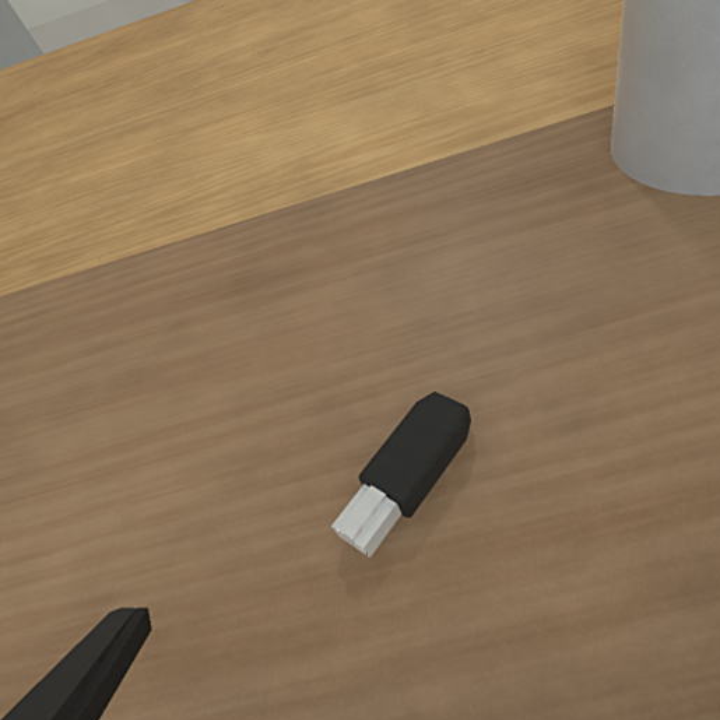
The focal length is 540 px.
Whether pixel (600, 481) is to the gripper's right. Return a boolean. True
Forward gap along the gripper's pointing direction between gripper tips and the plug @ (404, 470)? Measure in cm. 5.9 centimetres.
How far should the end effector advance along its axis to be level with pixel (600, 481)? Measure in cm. 5.7 centimetres.
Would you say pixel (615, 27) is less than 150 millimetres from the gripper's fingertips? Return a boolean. False
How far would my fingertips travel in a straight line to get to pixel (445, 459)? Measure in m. 0.065 metres.
